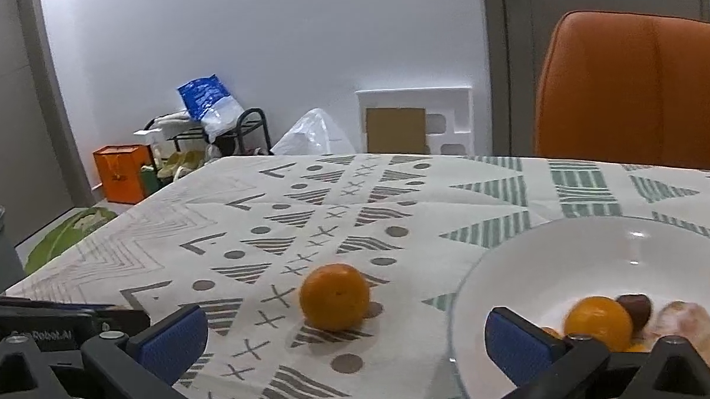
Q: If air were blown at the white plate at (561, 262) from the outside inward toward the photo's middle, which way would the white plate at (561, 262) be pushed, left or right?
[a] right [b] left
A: b
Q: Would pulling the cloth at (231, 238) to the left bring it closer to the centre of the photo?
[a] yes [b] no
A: b
